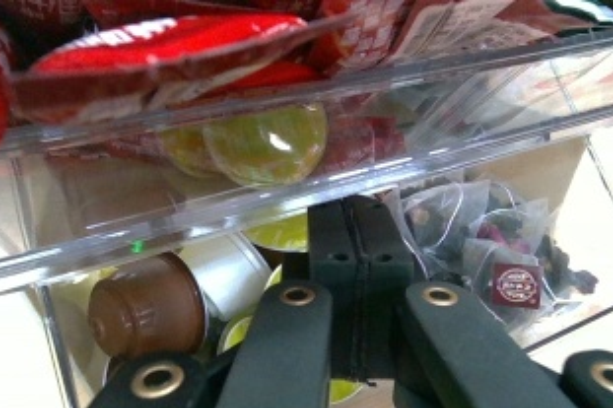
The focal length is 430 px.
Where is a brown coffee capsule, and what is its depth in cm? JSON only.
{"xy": [146, 308], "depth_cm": 17.1}
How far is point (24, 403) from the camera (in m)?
0.226
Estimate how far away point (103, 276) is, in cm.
17.5
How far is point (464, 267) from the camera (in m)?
0.214
